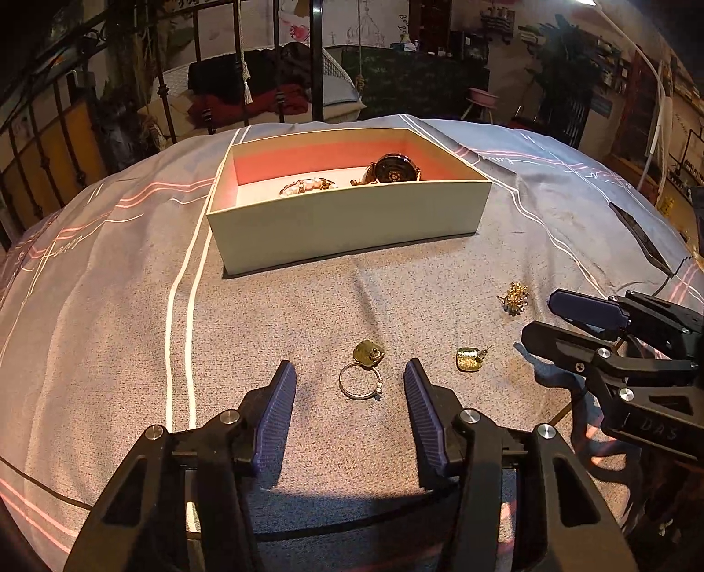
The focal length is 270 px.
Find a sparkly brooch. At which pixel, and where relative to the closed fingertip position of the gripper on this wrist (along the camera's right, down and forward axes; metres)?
(514, 298), offset (0.100, -0.034, 0.013)

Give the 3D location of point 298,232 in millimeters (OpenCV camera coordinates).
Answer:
(-32, -39, 160)

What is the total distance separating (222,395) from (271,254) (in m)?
0.092

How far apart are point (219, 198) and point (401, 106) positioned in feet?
8.591

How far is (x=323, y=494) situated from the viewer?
82mm

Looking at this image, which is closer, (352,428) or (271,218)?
(352,428)

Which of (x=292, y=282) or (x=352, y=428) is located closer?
(x=352, y=428)

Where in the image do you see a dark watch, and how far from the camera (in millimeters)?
[393,169], 227 millimeters

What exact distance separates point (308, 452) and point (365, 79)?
253.7 cm

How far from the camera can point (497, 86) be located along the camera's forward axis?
2042 mm

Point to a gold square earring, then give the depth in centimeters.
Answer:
[368, 352], 12.8 centimeters

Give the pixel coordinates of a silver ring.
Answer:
(360, 382)

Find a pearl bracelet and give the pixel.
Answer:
(305, 187)

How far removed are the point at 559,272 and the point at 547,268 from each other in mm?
13

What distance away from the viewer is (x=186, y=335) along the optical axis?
0.419ft

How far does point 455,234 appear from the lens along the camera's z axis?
0.200 meters

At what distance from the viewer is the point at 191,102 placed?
97.4 cm

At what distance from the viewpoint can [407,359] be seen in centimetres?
12.7

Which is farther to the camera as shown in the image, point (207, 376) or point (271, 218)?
point (271, 218)

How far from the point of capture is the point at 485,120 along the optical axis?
2.234 meters

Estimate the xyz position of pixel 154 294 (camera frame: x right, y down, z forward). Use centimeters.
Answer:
(-12.9, -0.2, 14.4)

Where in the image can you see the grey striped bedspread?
[110,286]

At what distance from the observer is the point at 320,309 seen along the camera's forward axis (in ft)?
0.482
